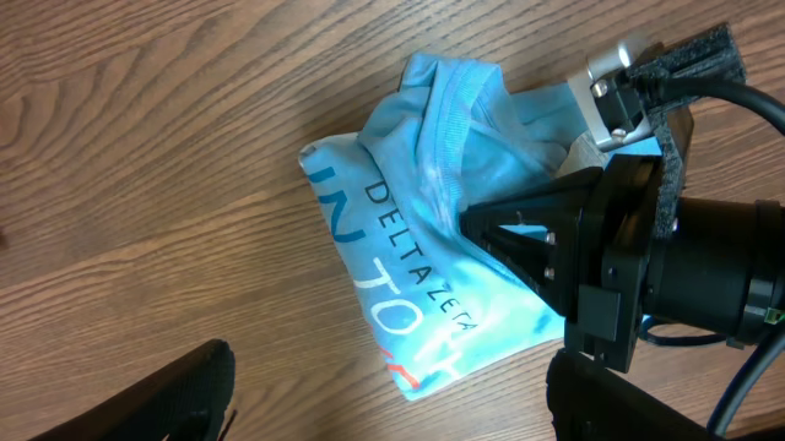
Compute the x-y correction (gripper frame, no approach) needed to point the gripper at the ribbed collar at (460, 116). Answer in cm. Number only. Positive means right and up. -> 4.1, 2.3
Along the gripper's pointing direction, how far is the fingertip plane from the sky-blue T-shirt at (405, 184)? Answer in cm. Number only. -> 15.5
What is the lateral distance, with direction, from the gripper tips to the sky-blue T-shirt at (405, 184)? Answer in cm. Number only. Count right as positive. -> 0.7
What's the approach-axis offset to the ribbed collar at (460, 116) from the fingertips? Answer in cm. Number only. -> 17.5
